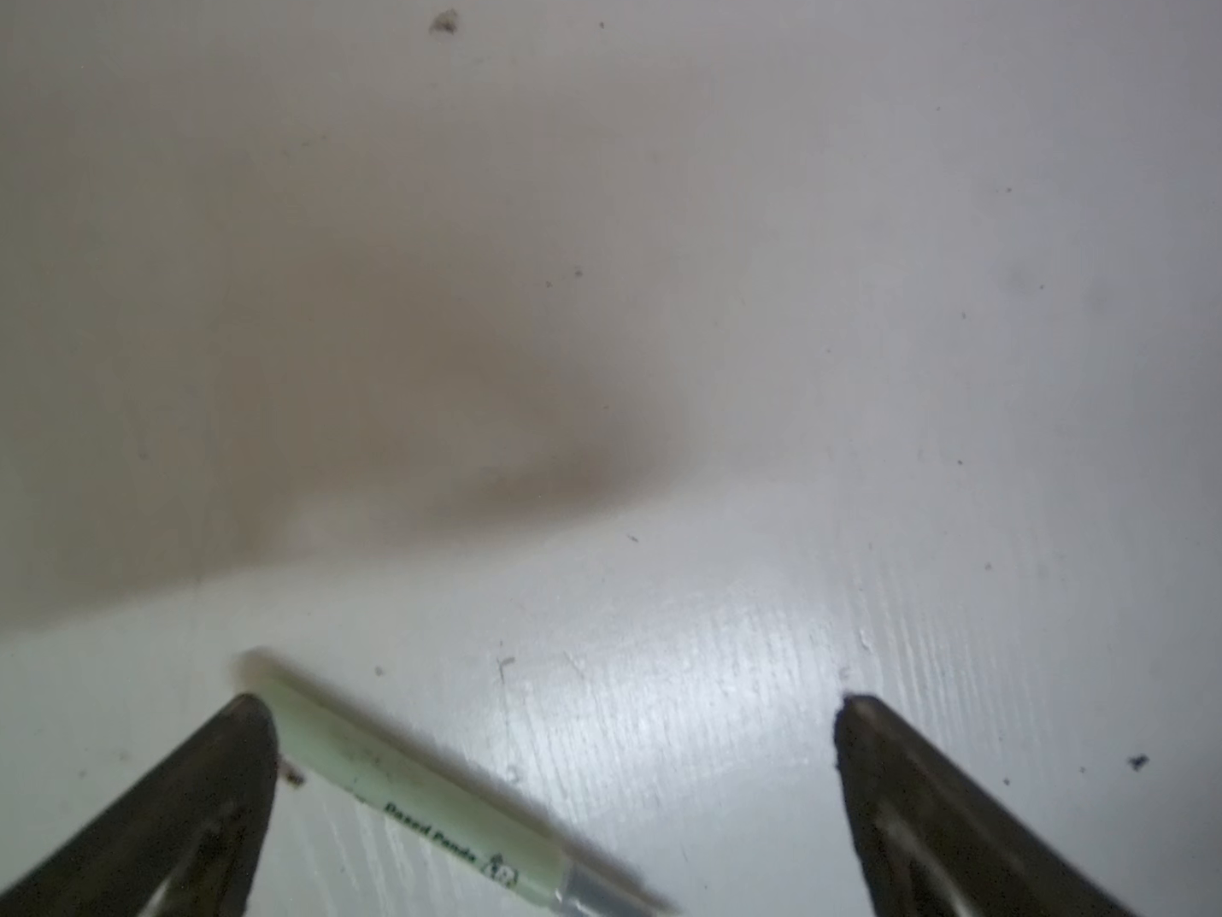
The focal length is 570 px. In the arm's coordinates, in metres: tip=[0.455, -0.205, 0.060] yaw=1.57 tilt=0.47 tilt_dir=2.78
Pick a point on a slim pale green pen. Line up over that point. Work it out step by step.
Slim pale green pen: at (512, 850)
Where the gripper would land: (529, 627)
Gap right in the picture ≈ -0.004 m
Gap up in the picture ≈ -0.052 m
Picture right, in the arm's axes = (cos(yaw), sin(yaw)) = (cos(1.57), sin(1.57)) = (0.001, 1.000)
Picture up, in the arm's axes = (-sin(yaw), cos(yaw)) = (-1.000, 0.001)
Move = gap right * picture right + gap up * picture up = -0.004 * (0.001, 1.000) + (-0.052) * (-1.000, 0.001) = (0.052, -0.004) m
Target = tip + move = (0.455, -0.205) + (0.052, -0.004) = (0.507, -0.209) m
Distance to move = sqrt(0.052^2 + (-0.004)^2) = 0.052 m
Lined up before the move (within 0.02 m)? 0.052 >= 0.02, so no
